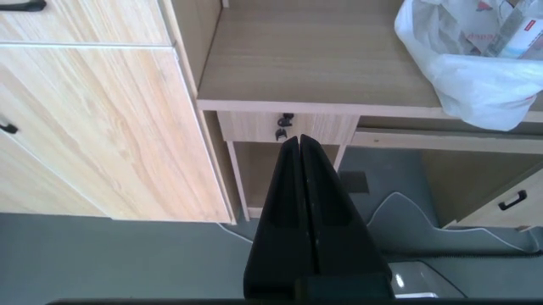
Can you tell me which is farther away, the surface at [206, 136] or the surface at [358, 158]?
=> surface at [358, 158]
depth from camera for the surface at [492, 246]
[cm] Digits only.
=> 109.6
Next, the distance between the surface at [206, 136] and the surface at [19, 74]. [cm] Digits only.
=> 35.3
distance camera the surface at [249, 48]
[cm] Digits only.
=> 62.4
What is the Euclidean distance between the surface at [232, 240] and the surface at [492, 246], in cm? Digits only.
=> 101.4
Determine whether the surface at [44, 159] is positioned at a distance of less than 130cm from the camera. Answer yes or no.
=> yes
